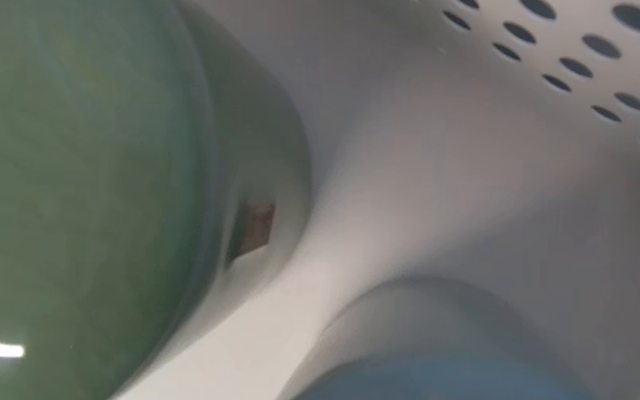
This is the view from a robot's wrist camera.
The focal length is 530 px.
[request] Find the distance between the spot at (x=526, y=285) and the camera. In millimetres, please.
[reply] 148
[request] Which one is deeper in the image, the spot at (x=1, y=131) or the perforated walls at (x=482, y=150)?
[reply] perforated walls at (x=482, y=150)
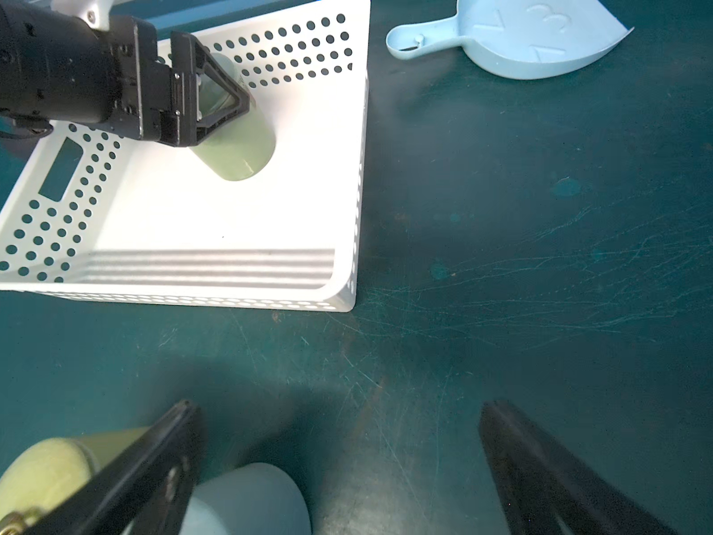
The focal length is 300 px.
[request] Find the distance between the spot at (x=364, y=367) and the camera. In millimetres, please.
[reply] 236
[request] Which one is deeper in the image, the spot at (x=364, y=513) or the spot at (x=239, y=155)?
[reply] spot at (x=239, y=155)
